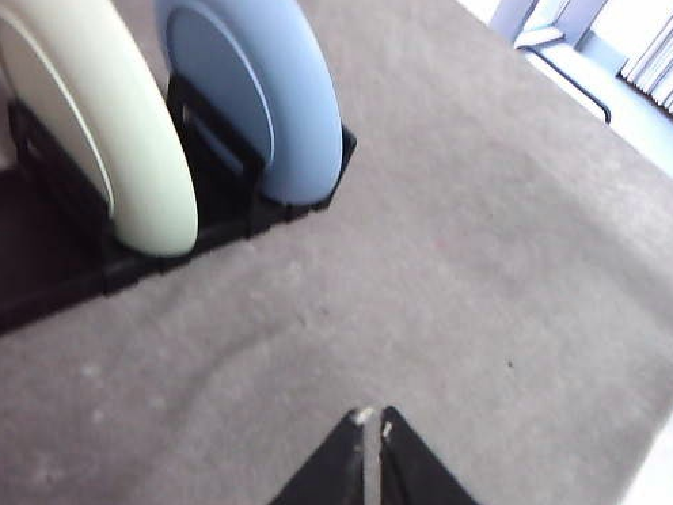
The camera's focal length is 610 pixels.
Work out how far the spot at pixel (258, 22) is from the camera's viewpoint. 37.3 cm
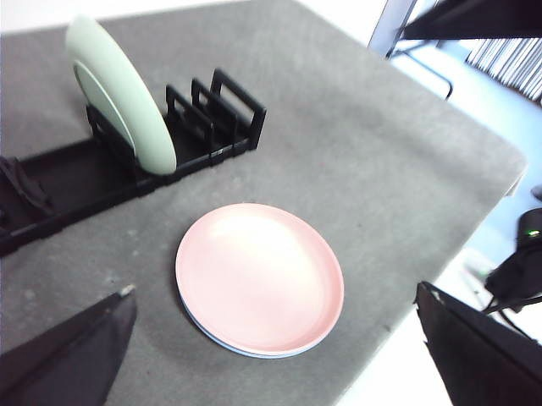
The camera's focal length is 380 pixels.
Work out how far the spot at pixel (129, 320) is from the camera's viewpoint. 11.9 cm
